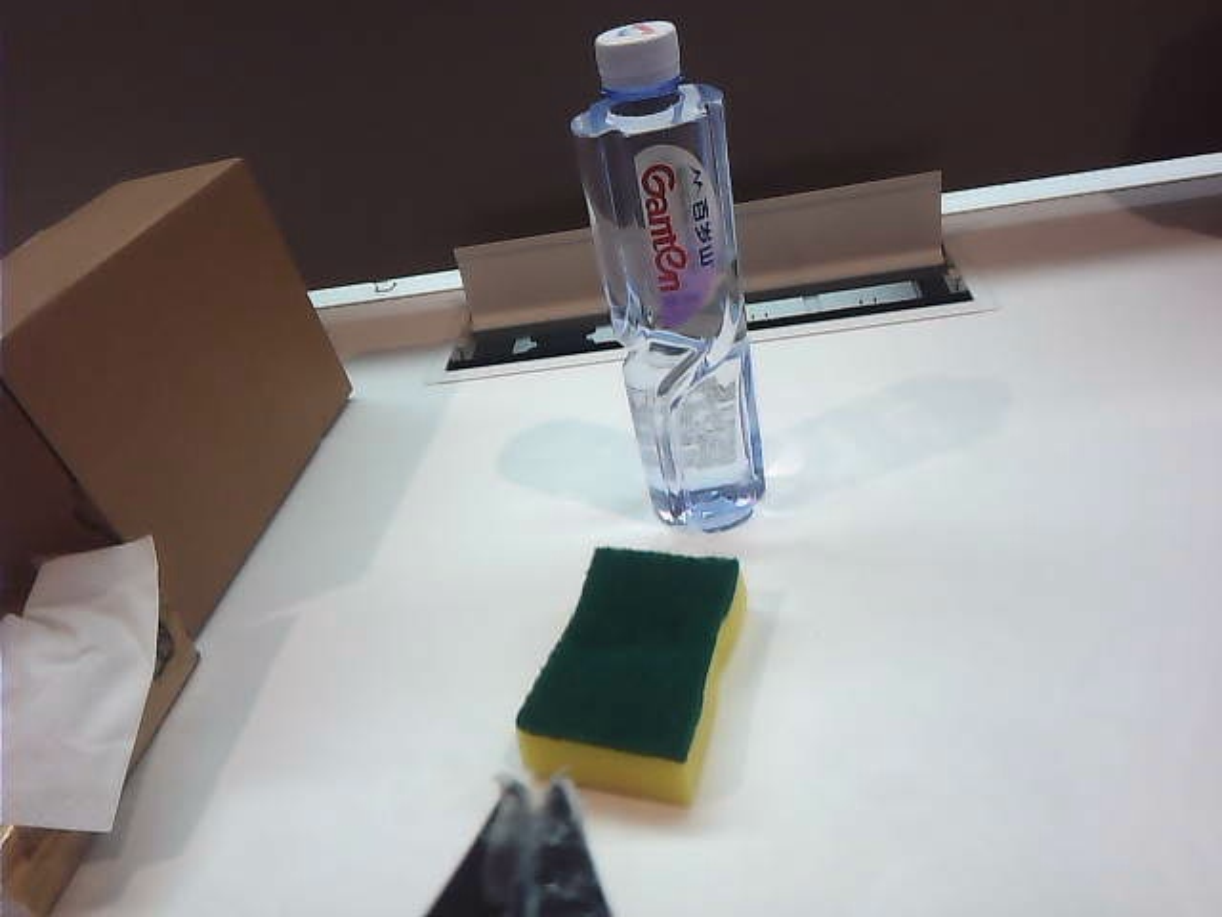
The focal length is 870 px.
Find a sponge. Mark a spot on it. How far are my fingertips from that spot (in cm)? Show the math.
Where the fingertips would meet: pixel (540, 794), depth: about 9.6 cm
Sponge: pixel (621, 702), depth: about 33.8 cm
Ahead = object depth - fingertip depth = 33.8 - 9.6 = 24.2 cm
Right of the fingertips: about 0.9 cm
Down from the fingertips: about 5.9 cm
Straight-line distance = sqrt(ahead^2 + right^2 + down^2) = sqrt(24.2^2 + 0.9^2 + 5.9^2) = 24.9 cm
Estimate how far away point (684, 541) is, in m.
0.45
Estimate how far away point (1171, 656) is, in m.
0.34
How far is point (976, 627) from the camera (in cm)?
36.9
